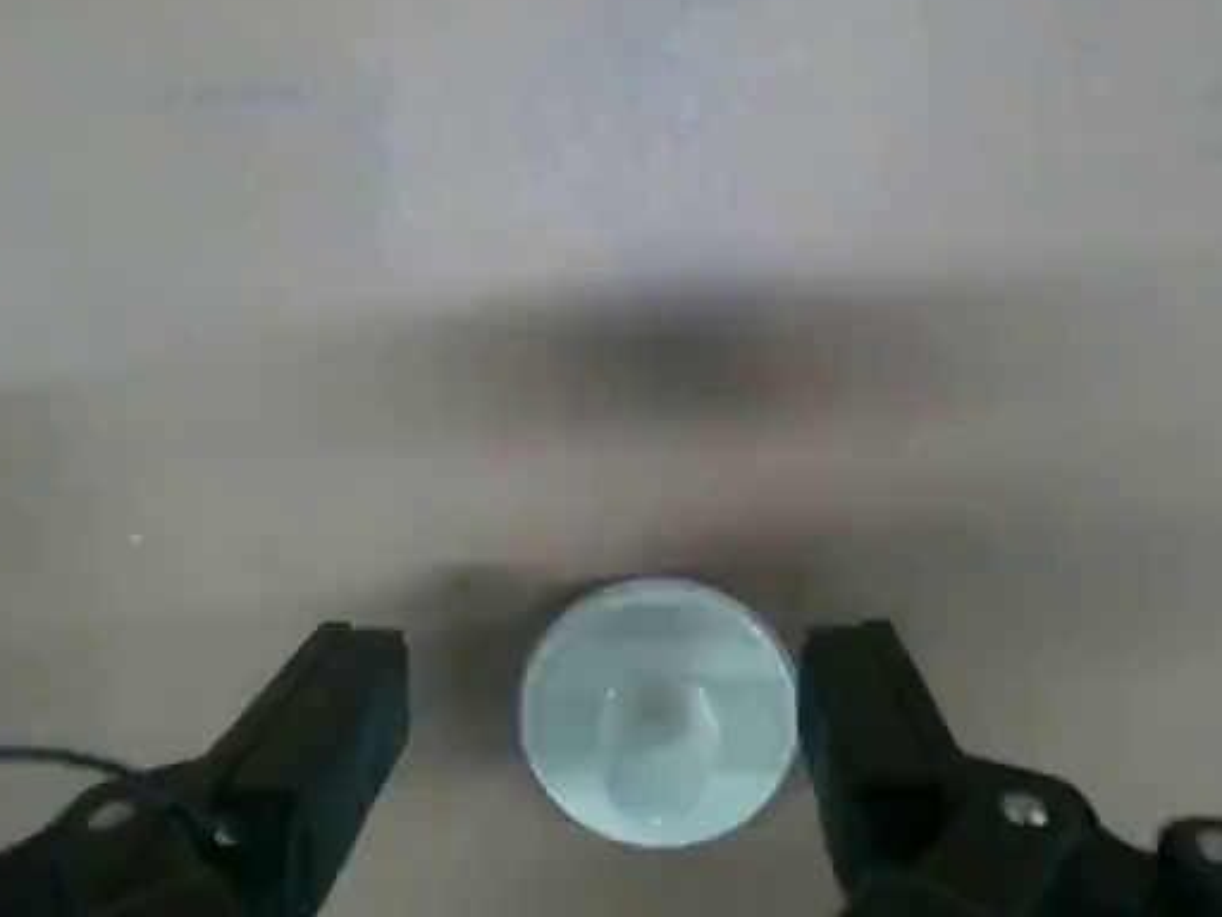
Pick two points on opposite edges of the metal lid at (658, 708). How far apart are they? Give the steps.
True span ≈ 5.9 cm
Opposite edges: (658, 579), (658, 846)
Apparent span = 846 − 579 = 267 px
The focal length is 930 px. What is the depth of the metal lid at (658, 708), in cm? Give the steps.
Depth = focal length × true span ÷ apparent span = 930 × 5.9 ÷ 267 = 20.6 cm
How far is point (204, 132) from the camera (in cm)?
19.2
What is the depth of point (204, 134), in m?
0.19
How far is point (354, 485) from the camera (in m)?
0.20
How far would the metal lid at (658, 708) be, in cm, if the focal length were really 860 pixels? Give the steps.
Depth = focal length × true span ÷ apparent span = 860 × 5.9 ÷ 267 = 19.0 cm
